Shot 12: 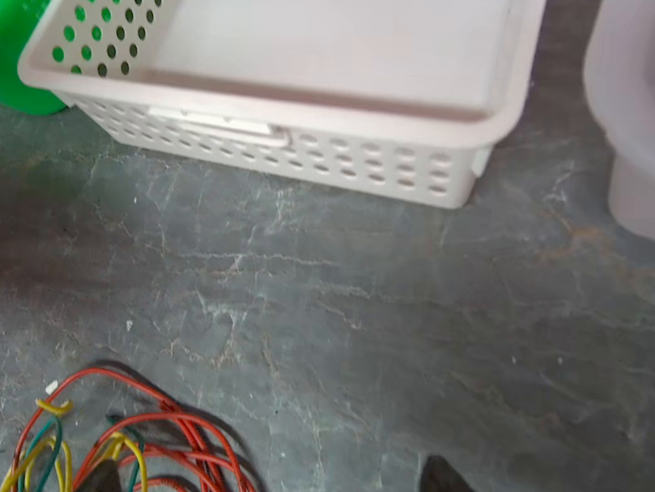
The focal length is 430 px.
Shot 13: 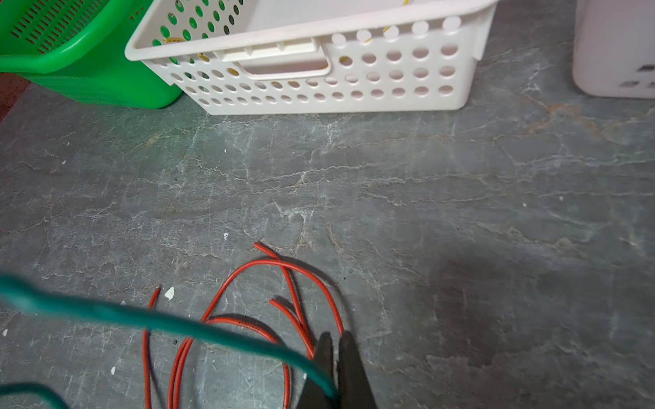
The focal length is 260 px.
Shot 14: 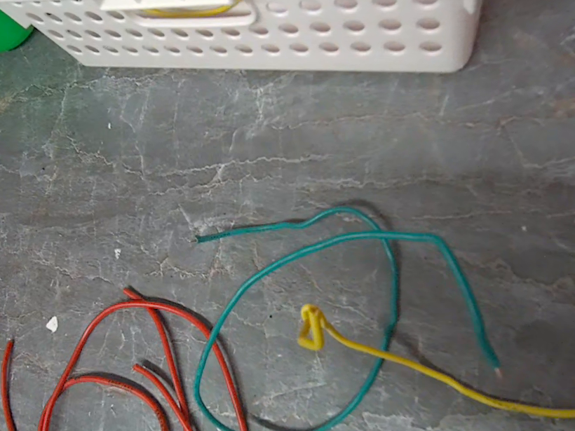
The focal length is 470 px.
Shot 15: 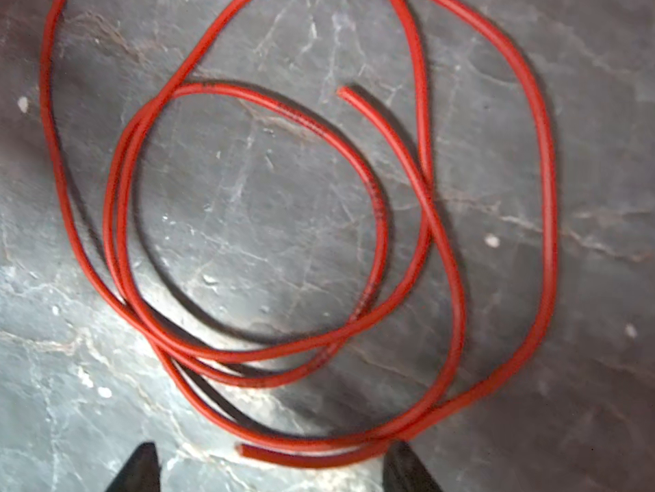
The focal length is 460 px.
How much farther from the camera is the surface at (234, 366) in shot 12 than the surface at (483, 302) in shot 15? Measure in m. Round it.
0.09 metres.
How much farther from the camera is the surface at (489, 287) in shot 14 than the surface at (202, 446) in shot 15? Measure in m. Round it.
0.06 metres.
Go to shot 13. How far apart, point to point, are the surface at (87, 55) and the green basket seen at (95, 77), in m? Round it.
0.03 metres.
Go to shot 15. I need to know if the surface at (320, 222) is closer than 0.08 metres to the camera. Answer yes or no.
No.
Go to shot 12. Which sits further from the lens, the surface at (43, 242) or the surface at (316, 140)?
The surface at (43, 242).
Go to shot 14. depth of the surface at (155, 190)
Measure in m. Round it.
0.27 metres.
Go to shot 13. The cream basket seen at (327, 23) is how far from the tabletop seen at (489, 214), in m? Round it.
0.14 metres.
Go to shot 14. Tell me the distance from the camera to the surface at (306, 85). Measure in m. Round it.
0.26 metres.
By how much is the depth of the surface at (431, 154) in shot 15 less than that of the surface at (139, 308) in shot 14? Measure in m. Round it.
0.12 metres.
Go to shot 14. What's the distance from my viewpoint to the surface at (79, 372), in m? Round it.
0.25 metres.
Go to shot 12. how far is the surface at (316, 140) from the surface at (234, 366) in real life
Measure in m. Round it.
0.12 metres.
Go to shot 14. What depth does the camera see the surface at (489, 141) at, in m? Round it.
0.22 metres.
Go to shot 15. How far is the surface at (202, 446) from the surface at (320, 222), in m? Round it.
0.07 metres.
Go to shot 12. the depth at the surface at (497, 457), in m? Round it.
0.20 metres.
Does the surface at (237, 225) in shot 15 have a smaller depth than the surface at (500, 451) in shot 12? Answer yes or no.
Yes.
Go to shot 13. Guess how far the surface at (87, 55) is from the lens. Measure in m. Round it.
0.21 metres.
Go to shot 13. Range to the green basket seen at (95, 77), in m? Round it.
0.24 metres.
